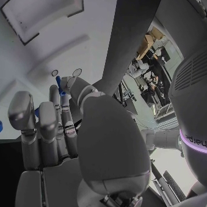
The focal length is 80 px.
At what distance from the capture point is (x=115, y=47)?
192mm

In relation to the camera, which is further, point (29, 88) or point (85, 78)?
point (85, 78)

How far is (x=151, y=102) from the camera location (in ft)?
9.753

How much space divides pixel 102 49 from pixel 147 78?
300.2 cm

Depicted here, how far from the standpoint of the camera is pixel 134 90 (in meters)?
3.125

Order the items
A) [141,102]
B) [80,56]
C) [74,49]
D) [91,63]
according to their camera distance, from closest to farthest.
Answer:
1. [74,49]
2. [80,56]
3. [91,63]
4. [141,102]

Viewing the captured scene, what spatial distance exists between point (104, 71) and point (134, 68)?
2635 millimetres

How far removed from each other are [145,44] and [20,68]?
7.457 feet

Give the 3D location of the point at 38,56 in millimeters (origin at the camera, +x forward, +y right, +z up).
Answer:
(82, -85, 54)

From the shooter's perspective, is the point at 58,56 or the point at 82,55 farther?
the point at 82,55

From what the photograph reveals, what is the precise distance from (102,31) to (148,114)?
3508 mm

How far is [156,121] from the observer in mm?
3132

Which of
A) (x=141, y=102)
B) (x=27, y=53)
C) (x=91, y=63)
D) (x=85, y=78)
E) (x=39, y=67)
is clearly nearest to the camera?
(x=27, y=53)

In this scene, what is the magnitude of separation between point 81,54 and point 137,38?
0.184m

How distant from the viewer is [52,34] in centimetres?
7.4

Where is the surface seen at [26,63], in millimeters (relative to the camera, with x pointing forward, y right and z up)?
(73, -101, 46)

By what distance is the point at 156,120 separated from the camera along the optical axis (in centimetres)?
310.7

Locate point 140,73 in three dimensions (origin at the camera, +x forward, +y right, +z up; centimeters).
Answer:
(242.2, 117.6, 73.8)

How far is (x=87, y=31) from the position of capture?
107 millimetres

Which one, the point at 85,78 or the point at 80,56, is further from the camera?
the point at 85,78

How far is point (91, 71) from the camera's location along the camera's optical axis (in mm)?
201

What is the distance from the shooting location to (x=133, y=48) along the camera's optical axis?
251mm

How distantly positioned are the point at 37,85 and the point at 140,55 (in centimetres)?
233.2
